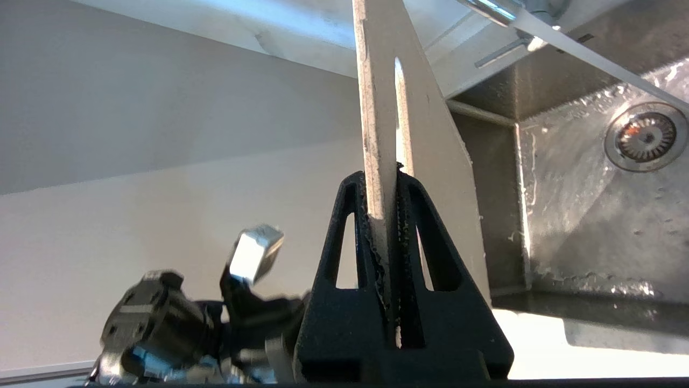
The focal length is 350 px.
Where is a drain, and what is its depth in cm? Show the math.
Location: (647, 132)
Opposite edges: (645, 103), (645, 171)
Size in pixels = 171 - 103 = 68 px
Physical size ≈ 11.4 cm
Distance from the camera = focal length × physical size / size in pixels = 350 × 11.4 / 68 = 58.7 cm
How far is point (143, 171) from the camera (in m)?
0.592
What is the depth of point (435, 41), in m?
0.672
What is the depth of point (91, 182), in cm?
55.4
